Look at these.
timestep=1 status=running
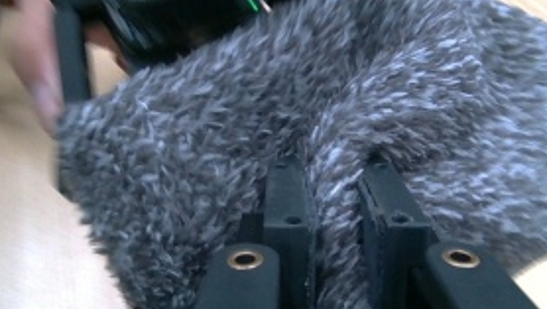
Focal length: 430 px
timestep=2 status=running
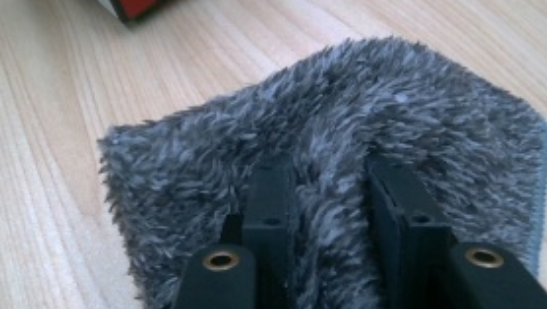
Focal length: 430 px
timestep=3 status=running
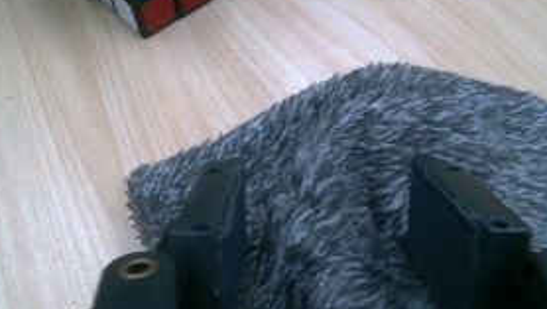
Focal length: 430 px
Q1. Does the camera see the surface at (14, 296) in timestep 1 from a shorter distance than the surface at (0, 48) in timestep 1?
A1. yes

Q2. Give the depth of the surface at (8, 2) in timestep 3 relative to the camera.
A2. 19.3 cm

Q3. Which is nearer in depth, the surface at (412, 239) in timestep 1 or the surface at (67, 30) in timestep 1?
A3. the surface at (412, 239) in timestep 1

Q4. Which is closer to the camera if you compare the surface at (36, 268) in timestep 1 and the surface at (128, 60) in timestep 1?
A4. the surface at (128, 60) in timestep 1

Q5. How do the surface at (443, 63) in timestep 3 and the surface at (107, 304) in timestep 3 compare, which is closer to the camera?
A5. the surface at (107, 304) in timestep 3

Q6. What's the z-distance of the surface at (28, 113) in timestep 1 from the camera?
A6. 27.5 cm

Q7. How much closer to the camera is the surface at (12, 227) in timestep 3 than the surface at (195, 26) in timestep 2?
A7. 4.4 cm

